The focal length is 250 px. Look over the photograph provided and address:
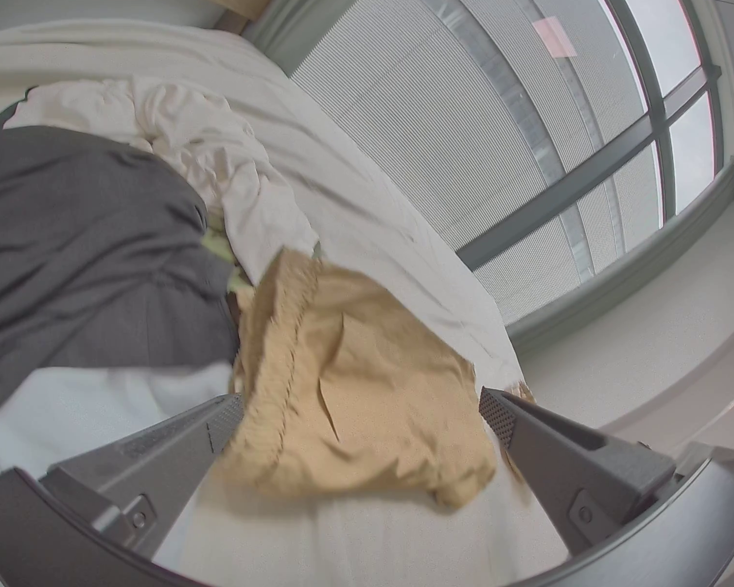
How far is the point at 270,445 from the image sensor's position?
0.397 feet

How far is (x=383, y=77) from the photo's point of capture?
0.836 m

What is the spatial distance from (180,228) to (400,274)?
413 mm

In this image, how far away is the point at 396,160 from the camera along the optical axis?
1.089 meters

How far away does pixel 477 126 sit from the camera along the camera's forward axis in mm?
974

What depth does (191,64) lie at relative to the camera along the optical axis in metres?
0.285

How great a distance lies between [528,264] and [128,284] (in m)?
1.769

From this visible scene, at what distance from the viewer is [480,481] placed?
0.948 feet

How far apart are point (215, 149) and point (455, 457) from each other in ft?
1.371

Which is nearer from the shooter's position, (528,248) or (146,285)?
(146,285)

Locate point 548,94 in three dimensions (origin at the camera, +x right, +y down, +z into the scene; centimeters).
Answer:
(89.6, -93.1, 82.8)

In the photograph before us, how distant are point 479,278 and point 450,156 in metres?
0.762

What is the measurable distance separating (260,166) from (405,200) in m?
0.848

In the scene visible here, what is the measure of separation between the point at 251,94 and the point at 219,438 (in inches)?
24.17

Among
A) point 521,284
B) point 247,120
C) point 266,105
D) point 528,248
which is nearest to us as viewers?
point 247,120

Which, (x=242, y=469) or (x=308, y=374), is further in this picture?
(x=308, y=374)

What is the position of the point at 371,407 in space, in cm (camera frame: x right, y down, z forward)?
(0.4, 10.6, 22.3)

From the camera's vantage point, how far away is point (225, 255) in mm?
194

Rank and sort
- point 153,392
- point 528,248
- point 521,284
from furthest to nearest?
point 521,284
point 528,248
point 153,392

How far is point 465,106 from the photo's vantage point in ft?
2.996

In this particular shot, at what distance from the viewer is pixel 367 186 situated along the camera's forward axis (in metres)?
0.662

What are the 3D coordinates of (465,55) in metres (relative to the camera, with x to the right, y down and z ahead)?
(0.443, -1.003, 0.759)

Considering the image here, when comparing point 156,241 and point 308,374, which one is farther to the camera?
point 308,374
